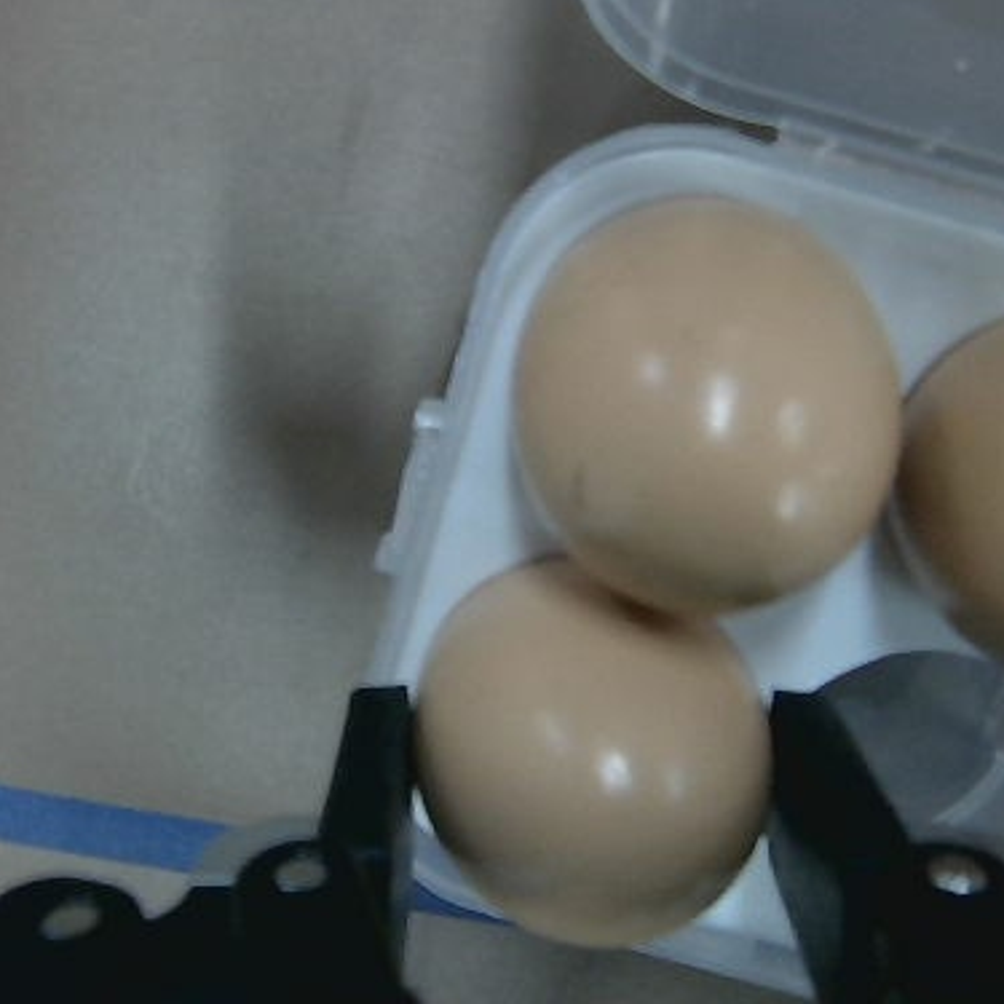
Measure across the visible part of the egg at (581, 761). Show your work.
True size ≈ 3.9 cm
Edges: (419, 691), (756, 836)
Size in pixels = sqrt((756 - 419)^2 + (836 - 691)^2) = 367 px
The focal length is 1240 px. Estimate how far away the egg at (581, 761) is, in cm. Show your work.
Depth = focal length * true size / size in pixels = 1240 * 3.9 / 367 = 13.2 cm
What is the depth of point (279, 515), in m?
0.189
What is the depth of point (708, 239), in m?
0.123
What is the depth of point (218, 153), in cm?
17.7
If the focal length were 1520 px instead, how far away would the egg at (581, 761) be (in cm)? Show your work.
Depth = focal length * true size / size in pixels = 1520 * 3.9 / 367 = 16.2 cm
